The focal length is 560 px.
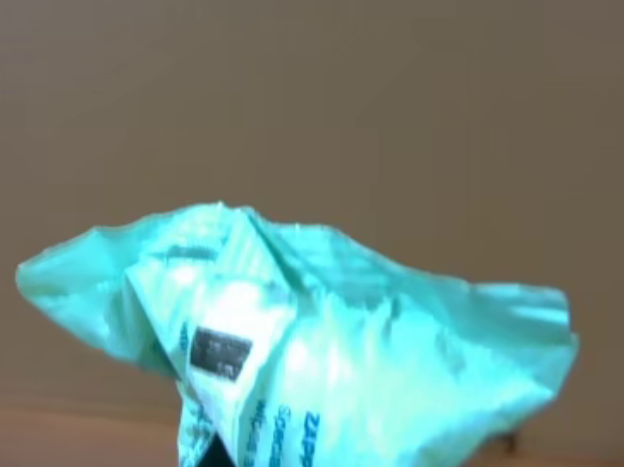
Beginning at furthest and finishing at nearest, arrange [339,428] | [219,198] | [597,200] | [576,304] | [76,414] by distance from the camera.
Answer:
1. [76,414]
2. [219,198]
3. [576,304]
4. [597,200]
5. [339,428]

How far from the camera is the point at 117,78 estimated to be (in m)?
0.38

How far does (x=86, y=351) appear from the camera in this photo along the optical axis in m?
0.52

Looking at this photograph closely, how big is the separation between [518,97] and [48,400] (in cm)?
52.3

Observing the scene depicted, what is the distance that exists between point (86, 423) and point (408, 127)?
16.75 inches

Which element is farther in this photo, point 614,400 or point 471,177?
point 614,400

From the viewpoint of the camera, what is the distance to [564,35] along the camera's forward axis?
290 mm

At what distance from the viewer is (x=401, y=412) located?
0.07 meters

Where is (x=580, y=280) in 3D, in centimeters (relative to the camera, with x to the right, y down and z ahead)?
(17.1, 3.0, 35.4)

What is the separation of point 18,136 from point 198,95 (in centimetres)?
16.0

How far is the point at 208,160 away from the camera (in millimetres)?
387

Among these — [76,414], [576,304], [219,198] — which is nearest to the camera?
[576,304]

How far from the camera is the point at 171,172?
0.40 meters

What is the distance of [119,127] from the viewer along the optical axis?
39.4 centimetres

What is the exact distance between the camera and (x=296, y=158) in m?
0.37

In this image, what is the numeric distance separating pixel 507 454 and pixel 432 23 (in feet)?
1.07

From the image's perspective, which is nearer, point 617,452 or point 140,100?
point 140,100

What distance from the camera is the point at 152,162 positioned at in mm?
401

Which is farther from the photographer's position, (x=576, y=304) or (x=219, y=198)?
(x=219, y=198)

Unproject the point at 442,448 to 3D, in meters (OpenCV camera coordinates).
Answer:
(0.015, 0.025, 0.065)

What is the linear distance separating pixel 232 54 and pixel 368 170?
11.3 cm

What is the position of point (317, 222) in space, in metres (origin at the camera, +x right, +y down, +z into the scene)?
(0.004, -0.008, 0.387)

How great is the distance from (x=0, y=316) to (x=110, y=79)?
284mm
